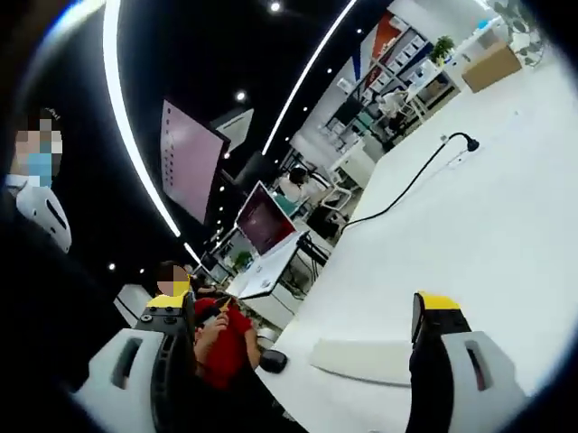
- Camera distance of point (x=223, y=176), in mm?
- roughly 805 millimeters
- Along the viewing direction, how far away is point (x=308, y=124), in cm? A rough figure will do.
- roughly 601 centimeters
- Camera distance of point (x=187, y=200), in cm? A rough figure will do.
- roughly 89 centimeters
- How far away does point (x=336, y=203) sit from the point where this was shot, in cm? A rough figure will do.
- roughly 249 centimeters
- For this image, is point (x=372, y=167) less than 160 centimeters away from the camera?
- no
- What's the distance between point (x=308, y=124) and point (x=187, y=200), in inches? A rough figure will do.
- roughly 234 inches
